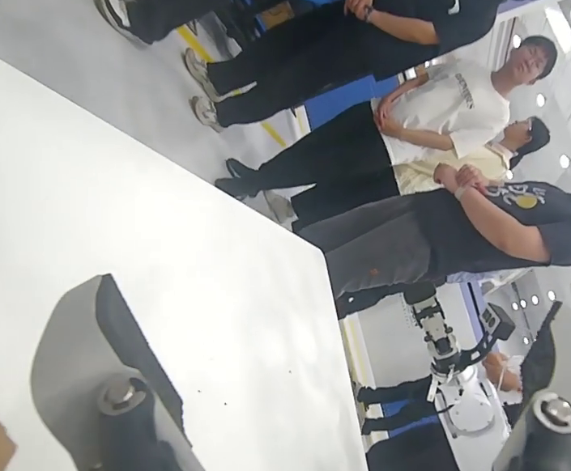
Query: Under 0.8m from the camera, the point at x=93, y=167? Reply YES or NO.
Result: YES
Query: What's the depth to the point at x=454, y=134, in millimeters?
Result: It's about 1654mm away.
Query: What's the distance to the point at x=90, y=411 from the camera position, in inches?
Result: Its depth is about 3.3in.
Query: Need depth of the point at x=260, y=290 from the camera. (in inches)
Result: 22.7in, roughly.
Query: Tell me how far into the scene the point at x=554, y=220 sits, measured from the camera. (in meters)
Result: Around 1.086m.
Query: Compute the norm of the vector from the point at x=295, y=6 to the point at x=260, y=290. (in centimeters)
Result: Estimated: 310.2cm.
